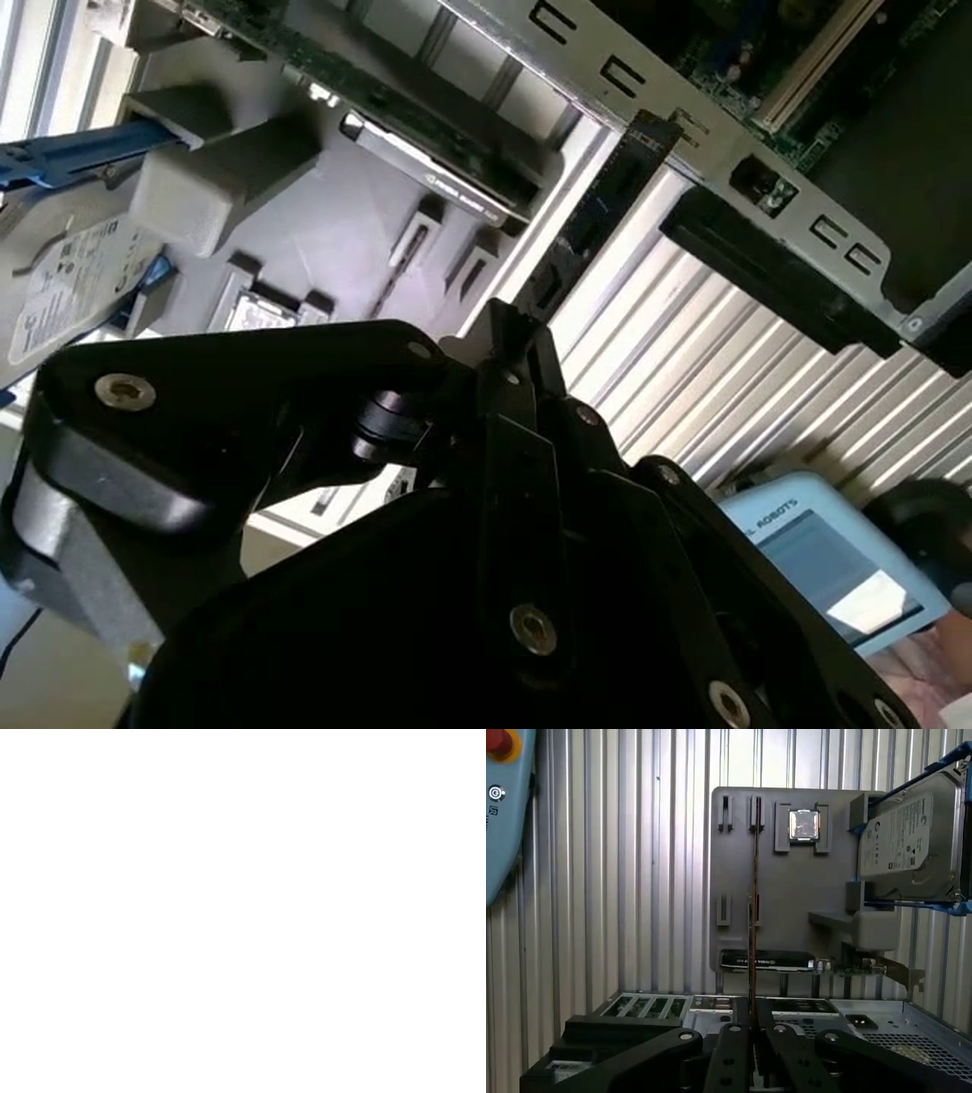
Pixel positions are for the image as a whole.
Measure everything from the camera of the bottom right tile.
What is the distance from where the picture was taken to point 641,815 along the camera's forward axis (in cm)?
34.6

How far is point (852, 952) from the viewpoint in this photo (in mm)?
330

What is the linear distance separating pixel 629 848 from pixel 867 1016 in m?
0.334

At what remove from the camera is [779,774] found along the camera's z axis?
0.345 m

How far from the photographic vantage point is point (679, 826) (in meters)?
0.347

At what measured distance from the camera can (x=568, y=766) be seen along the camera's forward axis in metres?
0.341

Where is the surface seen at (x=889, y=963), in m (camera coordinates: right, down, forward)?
(0.146, 0.045, 0.272)

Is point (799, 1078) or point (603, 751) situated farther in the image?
point (603, 751)

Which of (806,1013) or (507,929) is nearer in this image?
(806,1013)

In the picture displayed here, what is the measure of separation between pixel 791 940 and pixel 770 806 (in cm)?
15.5

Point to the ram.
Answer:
(753, 904)

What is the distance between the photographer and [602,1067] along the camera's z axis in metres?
0.084

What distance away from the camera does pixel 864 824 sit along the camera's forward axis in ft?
1.026

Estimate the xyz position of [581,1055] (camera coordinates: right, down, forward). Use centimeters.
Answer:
(-10.4, 9.9, 20.8)

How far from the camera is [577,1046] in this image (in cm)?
21.1

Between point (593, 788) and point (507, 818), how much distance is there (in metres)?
0.093

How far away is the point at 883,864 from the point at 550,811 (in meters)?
0.368

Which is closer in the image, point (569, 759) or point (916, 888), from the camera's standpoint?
point (916, 888)
